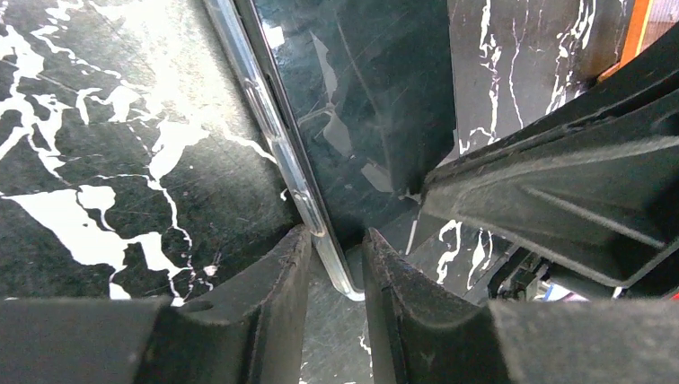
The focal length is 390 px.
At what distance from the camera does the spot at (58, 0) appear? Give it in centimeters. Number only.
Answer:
8.1
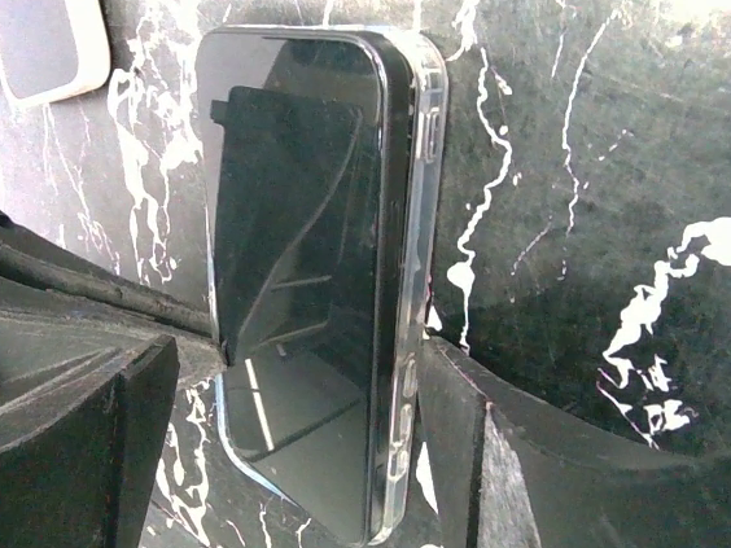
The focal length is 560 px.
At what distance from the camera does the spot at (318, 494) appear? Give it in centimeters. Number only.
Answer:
17.7
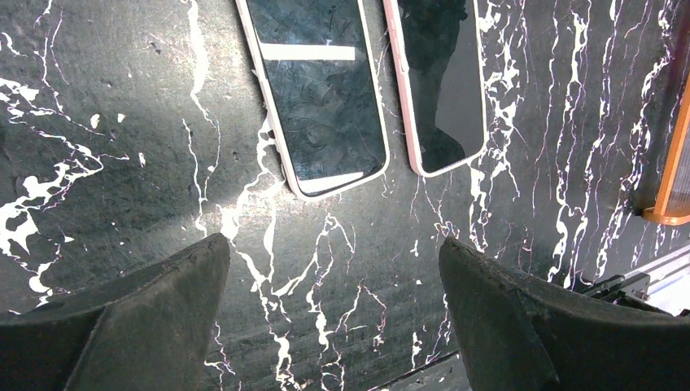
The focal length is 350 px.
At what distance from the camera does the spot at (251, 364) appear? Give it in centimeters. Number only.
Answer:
25.8
